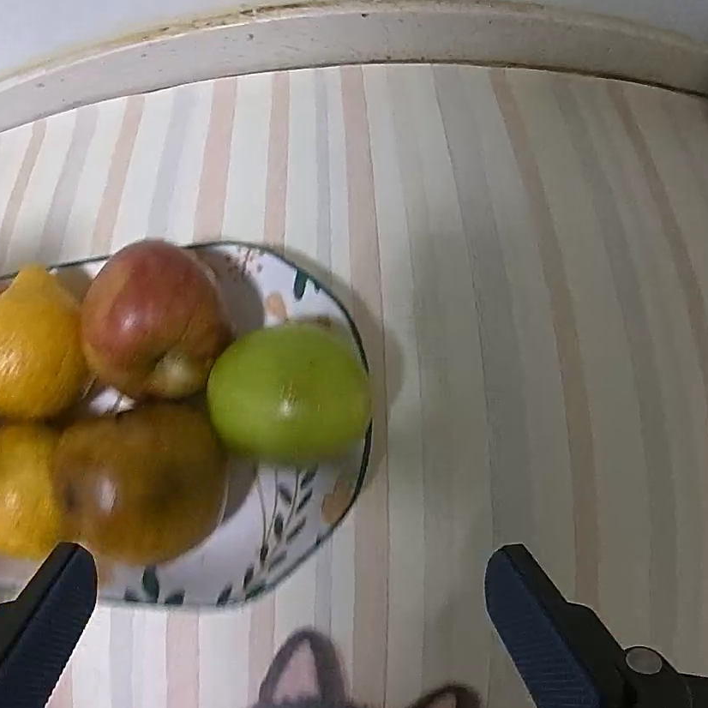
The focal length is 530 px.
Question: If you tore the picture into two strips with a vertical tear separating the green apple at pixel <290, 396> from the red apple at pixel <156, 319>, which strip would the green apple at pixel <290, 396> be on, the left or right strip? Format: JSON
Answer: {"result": "right"}

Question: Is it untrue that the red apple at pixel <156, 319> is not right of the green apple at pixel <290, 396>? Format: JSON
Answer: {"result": "no"}

